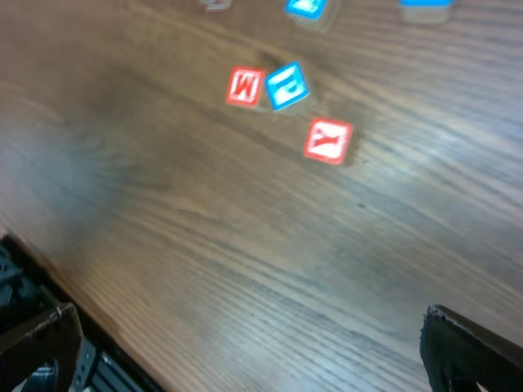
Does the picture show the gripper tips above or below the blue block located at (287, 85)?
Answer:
Below
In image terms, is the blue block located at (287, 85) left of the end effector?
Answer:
Nope
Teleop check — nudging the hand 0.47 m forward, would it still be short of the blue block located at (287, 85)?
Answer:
Nope
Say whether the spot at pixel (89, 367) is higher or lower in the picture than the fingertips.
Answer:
Lower
